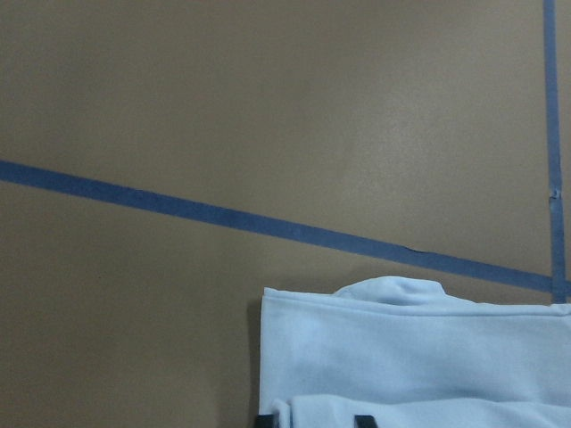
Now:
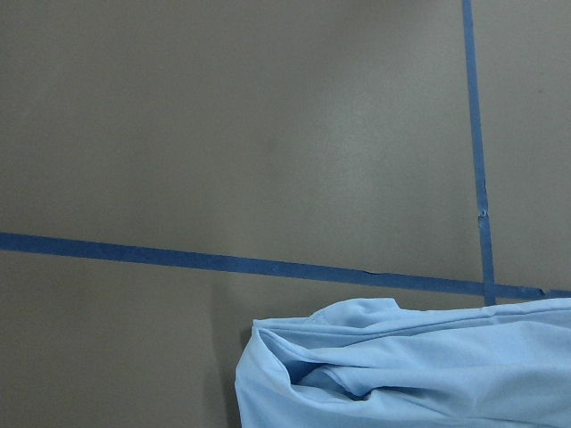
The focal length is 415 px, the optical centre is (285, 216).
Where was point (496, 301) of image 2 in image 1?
[566, 300]
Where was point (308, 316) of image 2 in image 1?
[331, 293]
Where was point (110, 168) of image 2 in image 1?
[114, 98]
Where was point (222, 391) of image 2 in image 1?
[218, 371]
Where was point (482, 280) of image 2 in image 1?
[549, 273]
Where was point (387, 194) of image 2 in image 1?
[438, 160]
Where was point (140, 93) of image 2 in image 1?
[158, 20]
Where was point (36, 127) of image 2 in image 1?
[37, 47]
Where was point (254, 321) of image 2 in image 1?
[266, 289]
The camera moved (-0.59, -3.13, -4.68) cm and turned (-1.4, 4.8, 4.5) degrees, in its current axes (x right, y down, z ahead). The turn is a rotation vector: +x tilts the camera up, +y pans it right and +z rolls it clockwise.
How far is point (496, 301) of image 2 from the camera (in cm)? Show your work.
Same point in image 1: (566, 300)
Lens distortion: small
Corrected for the turn = (566, 300) rotated by (1.4, -4.8, -4.5) degrees = (522, 266)
Parallax in y = 266 - 301 = -35 px
Pixels from centre = 266 - 216 = 50 px
Depth = (focal length * move down - pixels from centre * move ahead) / parallax = (415 * (-3.13) - 50 * (-4.68)) / (-35) = (-1298.95 - (-234)) / (-35) = -1064.95 / (-35) = 30.4 cm
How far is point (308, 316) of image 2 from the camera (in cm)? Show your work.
Same point in image 1: (331, 293)
Lens distortion: small
Corrected for the turn = (331, 293) rotated by (1.4, -4.8, -4.5) degrees = (301, 280)
Parallax in y = 280 - 316 = -36 px
Pixels from centre = 280 - 216 = 64 px
Depth = (focal length * move down - pixels from centre * move ahead) / parallax = (415 * (-3.13) - 64 * (-4.68)) / (-36) = (-1298.95 - (-299.52)) / (-36) = -999.43 / (-36) = 27.8 cm
